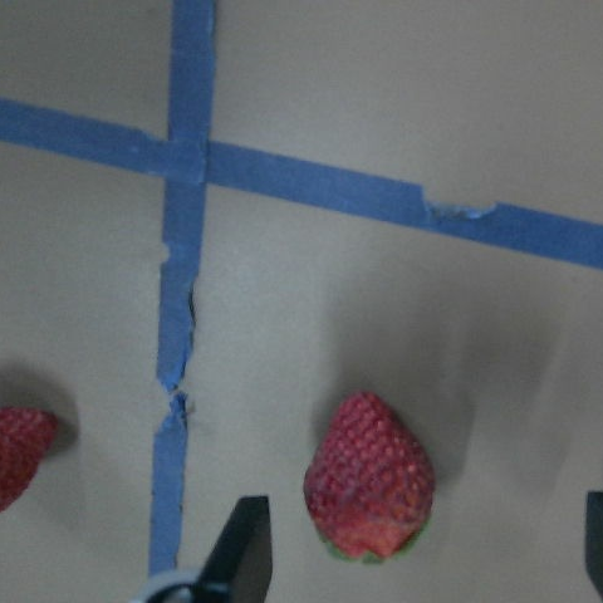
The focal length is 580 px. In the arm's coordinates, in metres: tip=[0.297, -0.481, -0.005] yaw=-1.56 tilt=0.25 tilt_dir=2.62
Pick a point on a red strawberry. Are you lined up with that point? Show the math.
Red strawberry: pixel (369, 480)
Going straight down, the gripper lands at: (426, 508)
Gap right in the image ≈ -0.011 m
Gap up in the image ≈ 0.027 m
Image right, in the arm's axes = (cos(yaw), sin(yaw)) = (cos(-1.56), sin(-1.56)) = (0.011, -1.000)
Image up, in the arm's axes = (-sin(yaw), cos(yaw)) = (1.000, 0.011)
Move = gap right * image right + gap up * image up = -0.011 * (0.011, -1.000) + 0.027 * (1.000, 0.011) = (0.027, 0.011) m
New position = tip + move = (0.297, -0.481) + (0.027, 0.011) = (0.324, -0.470) m
Distance to move = sqrt(0.027^2 + 0.011^2) = 0.029 m
Lined up (within 0.02 m)? 0.029 >= 0.02, so no
